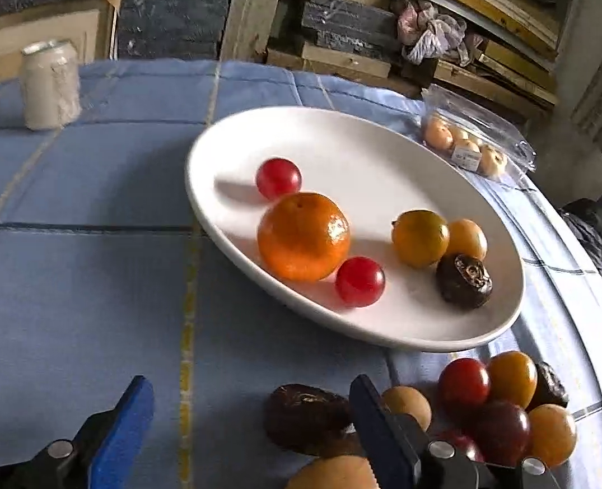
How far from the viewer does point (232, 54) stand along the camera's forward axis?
1.14m

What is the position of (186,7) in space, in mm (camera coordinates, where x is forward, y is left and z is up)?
(967, 359, 863)

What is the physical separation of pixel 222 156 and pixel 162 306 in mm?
122

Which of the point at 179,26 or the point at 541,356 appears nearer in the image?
the point at 541,356

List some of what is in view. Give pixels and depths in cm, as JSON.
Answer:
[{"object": "white oval plate", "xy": [363, 146], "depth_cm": 32.6}, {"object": "pale can", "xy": [50, 84], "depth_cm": 23.5}, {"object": "yellow-green fruit", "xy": [419, 238], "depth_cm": 20.9}, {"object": "dark wrinkled fruit", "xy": [464, 280], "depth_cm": 19.9}, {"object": "blue checked tablecloth", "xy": [27, 303], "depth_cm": 14.0}, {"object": "orange mandarin", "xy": [303, 236], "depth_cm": 16.2}]

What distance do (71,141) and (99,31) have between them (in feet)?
3.23

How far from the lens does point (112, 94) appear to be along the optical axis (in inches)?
13.52

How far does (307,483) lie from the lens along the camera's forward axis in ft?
0.32

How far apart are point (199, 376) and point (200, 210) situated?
81mm

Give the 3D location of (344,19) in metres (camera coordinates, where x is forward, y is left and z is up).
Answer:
(1.074, -0.189, 0.836)

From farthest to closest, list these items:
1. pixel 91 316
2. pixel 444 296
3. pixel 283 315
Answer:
pixel 444 296 > pixel 283 315 > pixel 91 316

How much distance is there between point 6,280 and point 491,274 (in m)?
0.33

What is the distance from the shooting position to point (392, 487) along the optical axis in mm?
70

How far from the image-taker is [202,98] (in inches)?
14.51

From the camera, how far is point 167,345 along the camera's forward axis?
15.0 centimetres

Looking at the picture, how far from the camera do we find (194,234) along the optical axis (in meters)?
0.21

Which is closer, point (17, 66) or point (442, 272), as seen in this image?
point (442, 272)

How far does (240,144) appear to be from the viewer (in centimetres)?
26.0
